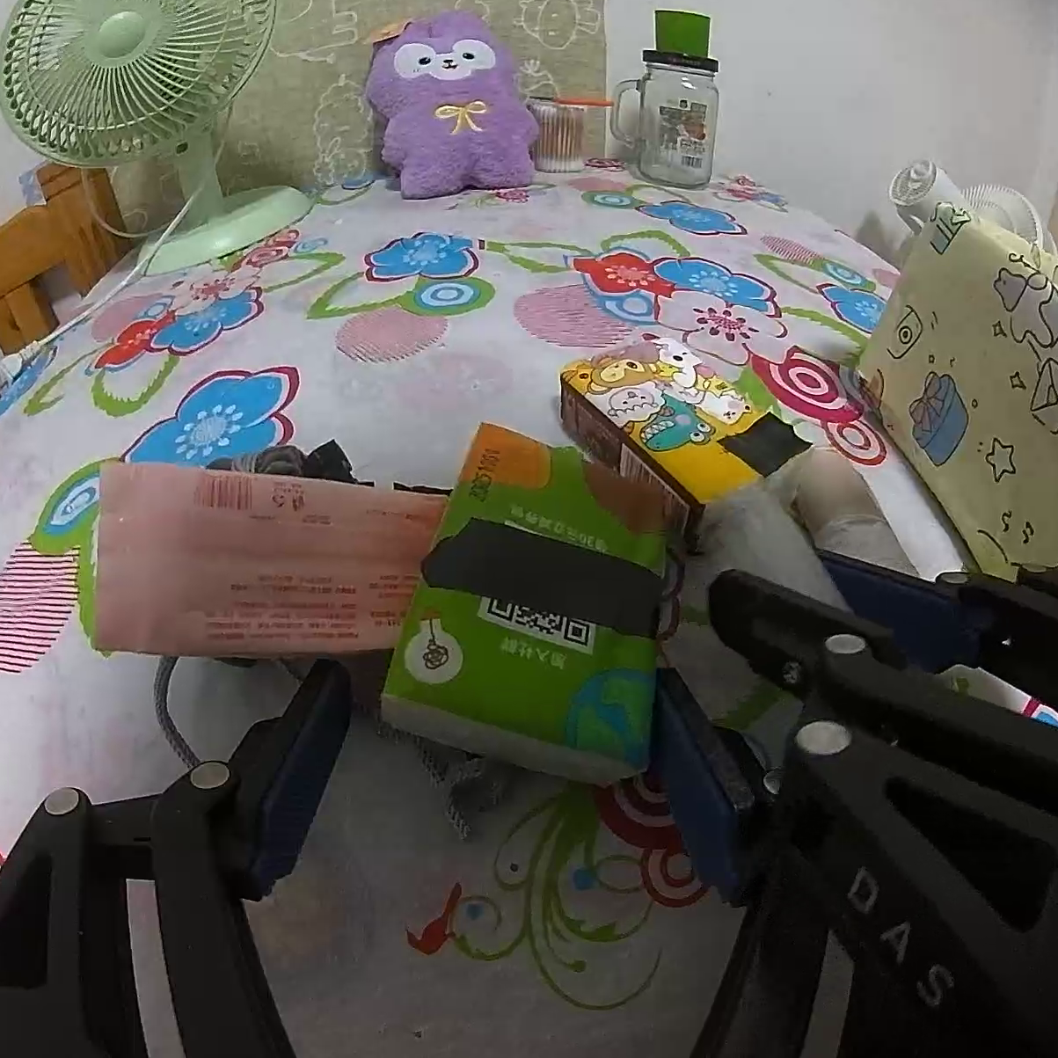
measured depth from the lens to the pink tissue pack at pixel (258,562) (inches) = 4
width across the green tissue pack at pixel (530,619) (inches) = 2
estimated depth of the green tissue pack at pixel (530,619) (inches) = 4
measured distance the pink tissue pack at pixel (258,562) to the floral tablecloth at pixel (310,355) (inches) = 6
